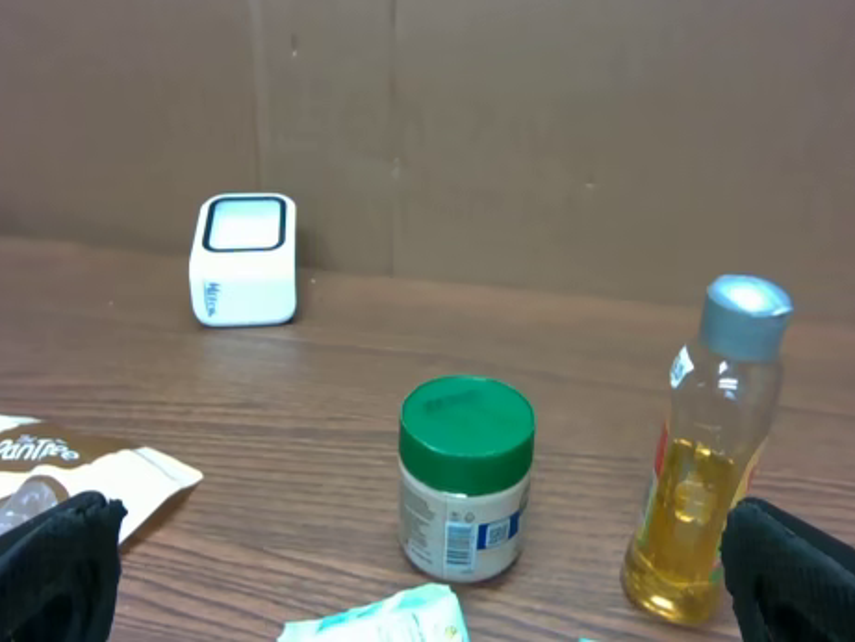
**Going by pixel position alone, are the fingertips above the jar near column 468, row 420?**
No.

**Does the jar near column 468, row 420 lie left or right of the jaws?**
Right.

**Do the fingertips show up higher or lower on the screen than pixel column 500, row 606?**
Higher.

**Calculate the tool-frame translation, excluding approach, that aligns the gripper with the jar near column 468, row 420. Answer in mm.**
14 mm to the right, then 96 mm down.

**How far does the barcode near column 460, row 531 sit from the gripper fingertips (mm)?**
198 mm.

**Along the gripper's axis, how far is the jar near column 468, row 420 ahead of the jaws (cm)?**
16.4 cm.

